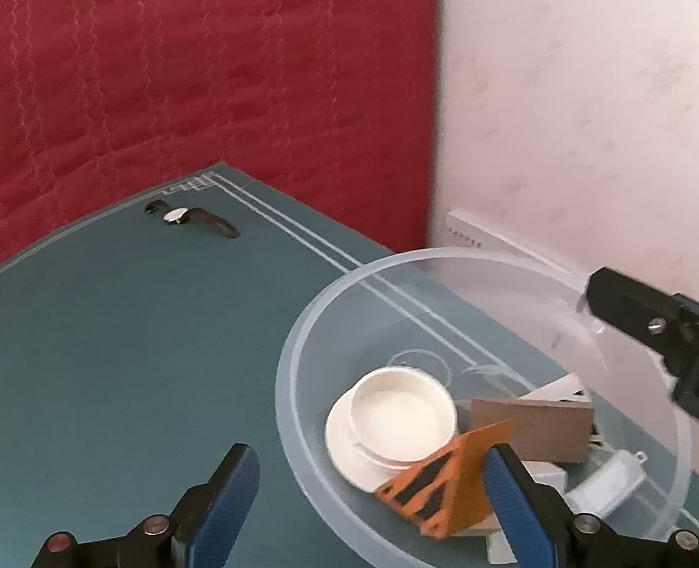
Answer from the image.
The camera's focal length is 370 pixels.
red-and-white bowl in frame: no
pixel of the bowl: (305, 468)
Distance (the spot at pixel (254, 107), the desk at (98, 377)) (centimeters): 51.3
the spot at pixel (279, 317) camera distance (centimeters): 25.6
